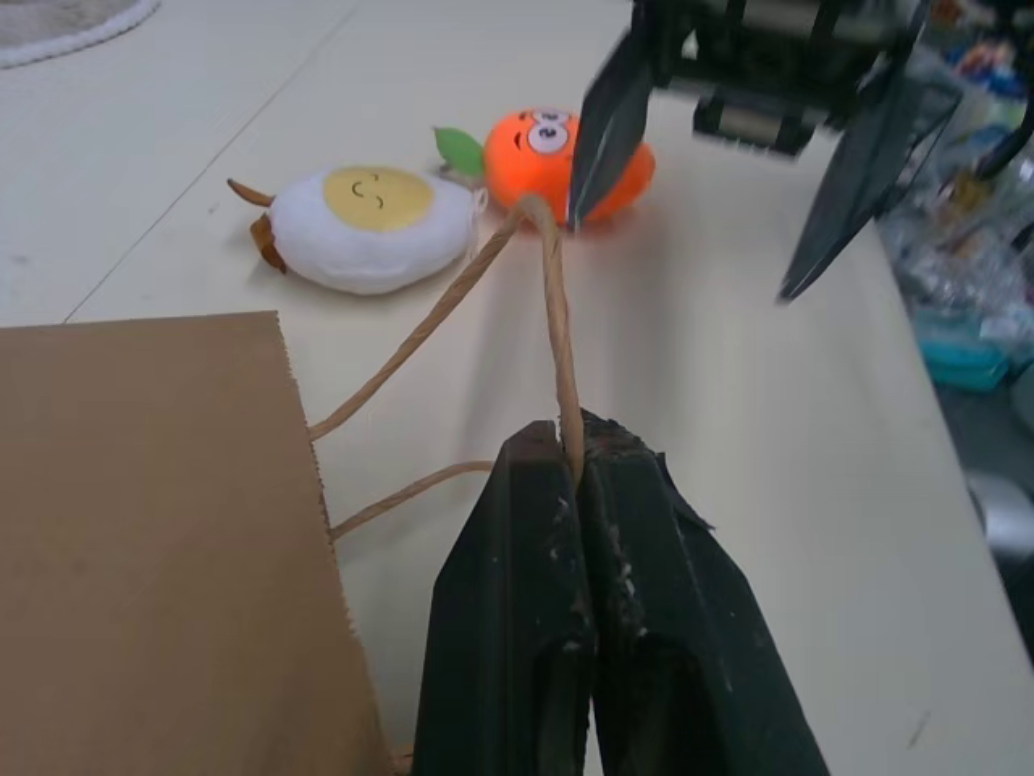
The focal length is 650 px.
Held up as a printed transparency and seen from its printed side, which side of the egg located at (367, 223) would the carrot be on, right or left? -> right
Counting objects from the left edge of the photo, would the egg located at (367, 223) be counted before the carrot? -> yes
